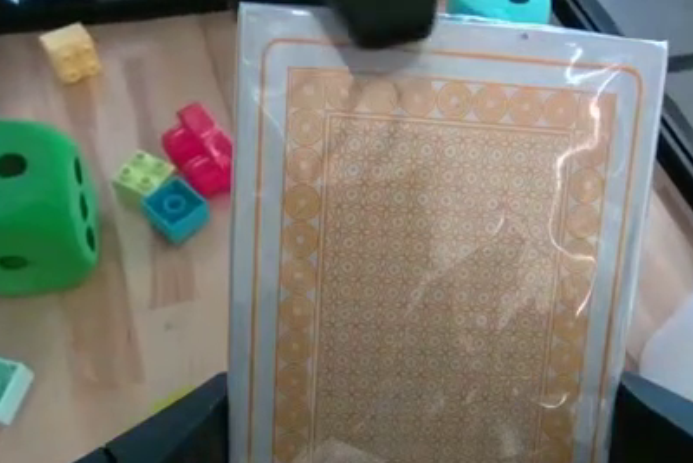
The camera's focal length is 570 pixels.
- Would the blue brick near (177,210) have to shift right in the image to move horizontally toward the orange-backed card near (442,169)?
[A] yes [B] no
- [A]
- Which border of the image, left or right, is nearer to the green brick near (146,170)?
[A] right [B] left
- [B]
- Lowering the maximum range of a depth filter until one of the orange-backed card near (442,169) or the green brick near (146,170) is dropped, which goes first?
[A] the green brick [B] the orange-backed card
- [A]
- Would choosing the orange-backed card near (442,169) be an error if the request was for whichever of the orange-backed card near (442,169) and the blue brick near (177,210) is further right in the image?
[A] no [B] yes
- [A]
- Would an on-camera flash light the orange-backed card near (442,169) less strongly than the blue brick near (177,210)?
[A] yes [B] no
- [B]
